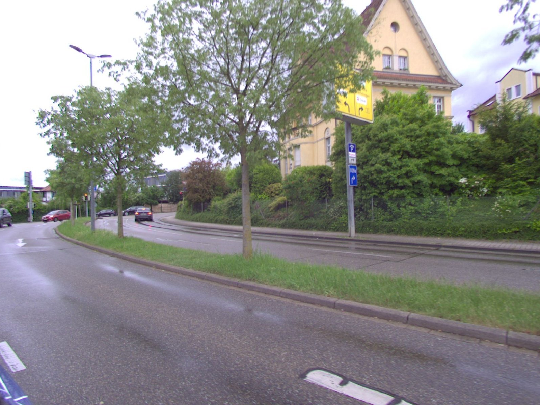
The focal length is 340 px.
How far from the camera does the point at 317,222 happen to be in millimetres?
18596

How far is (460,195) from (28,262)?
55.0 ft

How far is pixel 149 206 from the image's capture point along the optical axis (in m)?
66.6

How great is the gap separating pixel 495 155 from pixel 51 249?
1864 centimetres

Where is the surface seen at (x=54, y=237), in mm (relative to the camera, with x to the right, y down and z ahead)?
(-12083, 1886, 18536)

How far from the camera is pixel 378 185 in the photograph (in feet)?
53.3

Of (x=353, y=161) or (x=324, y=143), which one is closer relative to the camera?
(x=353, y=161)

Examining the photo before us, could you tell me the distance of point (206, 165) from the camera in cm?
3169

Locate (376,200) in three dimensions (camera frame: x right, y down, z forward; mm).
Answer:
(5194, -105, 16595)

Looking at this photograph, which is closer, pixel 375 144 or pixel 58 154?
pixel 375 144

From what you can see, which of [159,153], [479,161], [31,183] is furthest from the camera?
[31,183]

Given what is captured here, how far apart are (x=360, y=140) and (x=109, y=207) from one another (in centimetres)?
6335

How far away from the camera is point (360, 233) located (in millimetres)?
16535

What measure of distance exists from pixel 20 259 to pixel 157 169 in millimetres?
4978

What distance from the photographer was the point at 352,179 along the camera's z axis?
15152 millimetres

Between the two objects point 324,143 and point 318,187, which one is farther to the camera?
point 324,143

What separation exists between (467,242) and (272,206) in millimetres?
13017

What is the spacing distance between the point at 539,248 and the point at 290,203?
39.2 feet

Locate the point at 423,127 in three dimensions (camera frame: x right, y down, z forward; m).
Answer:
(6.95, -3.30, 15.46)

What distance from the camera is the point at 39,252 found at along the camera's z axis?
452 inches

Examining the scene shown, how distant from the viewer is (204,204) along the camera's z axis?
107ft

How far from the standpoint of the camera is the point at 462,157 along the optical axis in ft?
54.4

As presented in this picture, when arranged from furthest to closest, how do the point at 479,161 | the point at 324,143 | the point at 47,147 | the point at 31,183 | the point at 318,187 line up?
the point at 31,183
the point at 324,143
the point at 47,147
the point at 318,187
the point at 479,161
